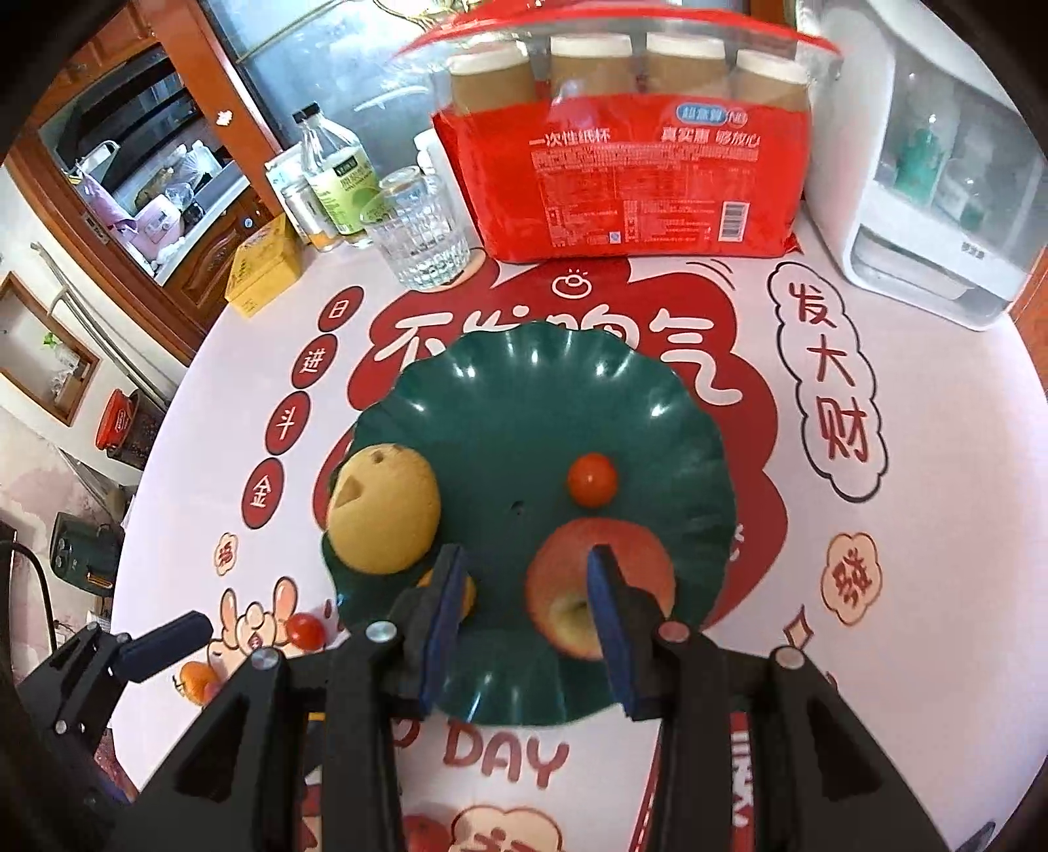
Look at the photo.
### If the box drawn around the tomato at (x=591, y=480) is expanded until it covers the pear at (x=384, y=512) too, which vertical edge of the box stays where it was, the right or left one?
Right

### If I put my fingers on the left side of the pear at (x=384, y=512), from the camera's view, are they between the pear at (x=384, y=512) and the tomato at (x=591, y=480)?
No

